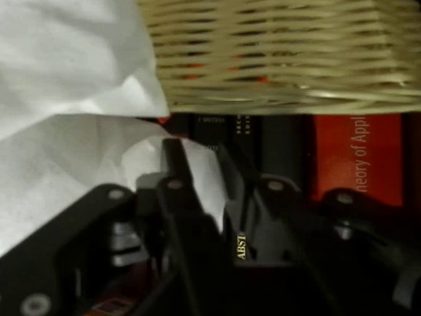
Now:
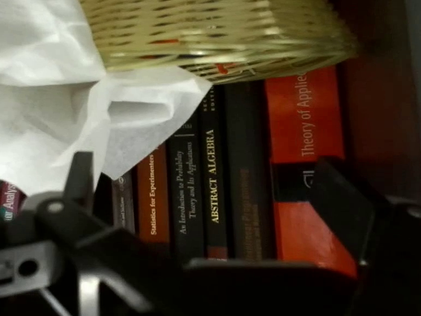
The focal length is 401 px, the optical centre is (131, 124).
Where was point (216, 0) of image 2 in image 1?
[316, 30]
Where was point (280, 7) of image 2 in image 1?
[397, 44]
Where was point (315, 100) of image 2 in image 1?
[374, 136]
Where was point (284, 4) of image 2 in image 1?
[400, 39]
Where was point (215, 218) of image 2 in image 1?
[241, 255]
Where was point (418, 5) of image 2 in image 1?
out of view
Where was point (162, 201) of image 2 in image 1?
hidden
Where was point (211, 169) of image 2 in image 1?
hidden
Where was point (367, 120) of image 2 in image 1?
out of view
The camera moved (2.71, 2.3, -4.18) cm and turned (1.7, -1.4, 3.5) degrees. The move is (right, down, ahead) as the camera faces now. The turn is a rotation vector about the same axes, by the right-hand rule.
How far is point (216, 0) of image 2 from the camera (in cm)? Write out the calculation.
Match in image 1: (316, 30)
Lens distortion: small
With the camera's turn undone = (316, 30) rotated by (-1.7, 1.4, -3.5) degrees = (321, 30)
Shift in x = 321 - 216 = 105 px
Pixels from centre = 321 - 131 = 190 px
Depth = (focal length * move right - pixels from centre * move ahead) / shift = (401 * 2.71 - 190 * (-4.18)) / 105 = (1086.71 - (-794.2)) / 105 = 1880.91 / 105 = 17.9 cm
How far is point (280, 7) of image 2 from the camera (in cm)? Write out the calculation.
Match in image 1: (397, 44)
Lens distortion: small
With the camera's turn undone = (397, 44) rotated by (-1.7, 1.4, -3.5) degrees = (405, 39)
Shift in x = 405 - 280 = 125 px
Pixels from centre = 405 - 131 = 274 px
Depth = (focal length * move right - pixels from centre * move ahead) / shift = (401 * 2.71 - 274 * (-4.18)) / 125 = (1086.71 - (-1145.32)) / 125 = 2232.03 / 125 = 17.9 cm
